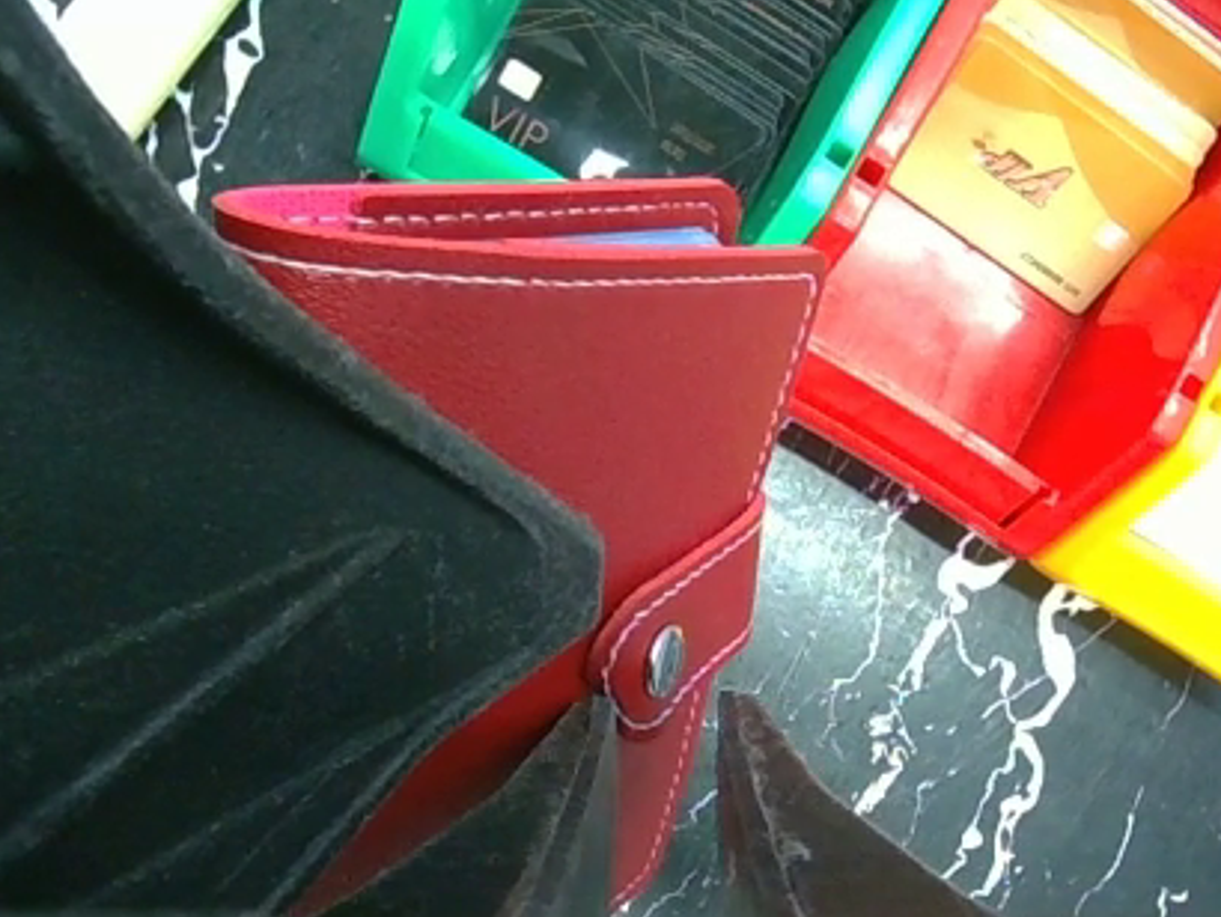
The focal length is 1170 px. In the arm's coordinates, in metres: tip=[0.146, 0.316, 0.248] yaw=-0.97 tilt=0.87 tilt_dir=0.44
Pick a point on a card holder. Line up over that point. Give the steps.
Card holder: at (620, 367)
Spot straight below the gripper: (659, 721)
Gap right in the image ≈ -0.009 m
Gap up in the image ≈ 0.041 m
Image right, in the arm's axes = (cos(yaw), sin(yaw)) = (cos(-0.97), sin(-0.97)) = (0.565, -0.825)
Image up, in the arm's axes = (-sin(yaw), cos(yaw)) = (0.825, 0.565)
Move = gap right × image right + gap up × image up = -0.009 × (0.565, -0.825) + 0.041 × (0.825, 0.565) = (0.029, 0.031) m
New position = tip + move = (0.146, 0.316) + (0.029, 0.031) = (0.175, 0.347) m
Length of the move = √(0.029² + 0.031²) = 0.042 m
Lined up already (within 0.02 m)? 0.042 ≥ 0.02, so no
